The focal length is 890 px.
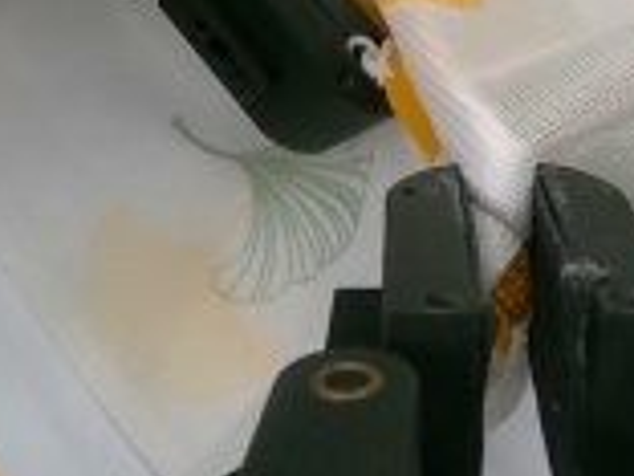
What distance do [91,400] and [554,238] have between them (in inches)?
4.99

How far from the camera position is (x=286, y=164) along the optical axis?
193mm

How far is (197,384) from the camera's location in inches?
7.12

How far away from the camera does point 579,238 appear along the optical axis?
8.4 cm

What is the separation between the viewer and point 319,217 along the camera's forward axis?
0.607 feet

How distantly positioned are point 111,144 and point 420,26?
10.9cm

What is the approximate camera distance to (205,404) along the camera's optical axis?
7.02 inches

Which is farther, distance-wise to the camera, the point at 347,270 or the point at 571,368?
the point at 347,270

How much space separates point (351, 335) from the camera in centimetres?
8.9

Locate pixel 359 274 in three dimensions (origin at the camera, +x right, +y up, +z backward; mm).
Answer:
(9, -7, -177)

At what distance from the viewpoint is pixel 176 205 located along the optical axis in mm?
199

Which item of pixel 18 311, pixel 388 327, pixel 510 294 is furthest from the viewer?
pixel 18 311

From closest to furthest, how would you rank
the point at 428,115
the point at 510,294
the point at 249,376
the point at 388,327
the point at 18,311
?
1. the point at 388,327
2. the point at 510,294
3. the point at 428,115
4. the point at 249,376
5. the point at 18,311

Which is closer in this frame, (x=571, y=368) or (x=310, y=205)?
(x=571, y=368)

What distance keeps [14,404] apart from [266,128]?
0.273ft

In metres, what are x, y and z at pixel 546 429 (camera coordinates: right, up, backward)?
(0.024, -0.020, -0.091)

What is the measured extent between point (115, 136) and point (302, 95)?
7.5 centimetres

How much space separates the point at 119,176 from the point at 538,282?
132 millimetres

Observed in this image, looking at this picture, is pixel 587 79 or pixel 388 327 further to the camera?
pixel 587 79

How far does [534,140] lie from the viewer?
0.10 metres

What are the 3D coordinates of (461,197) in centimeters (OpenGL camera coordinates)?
(1.7, 0.5, -10.0)

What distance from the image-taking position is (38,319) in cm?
20.0

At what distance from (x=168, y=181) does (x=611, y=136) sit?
11.4cm
